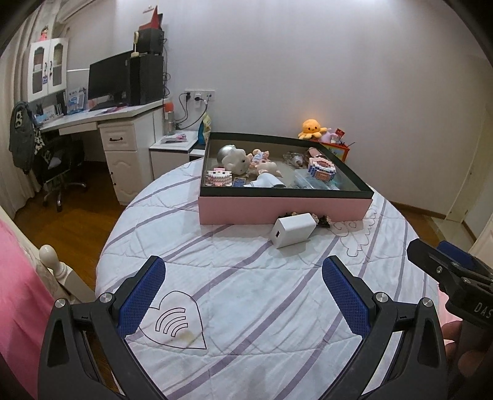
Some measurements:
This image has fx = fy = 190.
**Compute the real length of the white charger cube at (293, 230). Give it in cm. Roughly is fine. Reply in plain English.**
I'd say 6 cm.

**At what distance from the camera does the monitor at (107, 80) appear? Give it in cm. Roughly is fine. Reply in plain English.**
I'd estimate 102 cm.

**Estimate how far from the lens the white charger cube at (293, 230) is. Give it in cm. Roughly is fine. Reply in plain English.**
I'd estimate 22 cm.

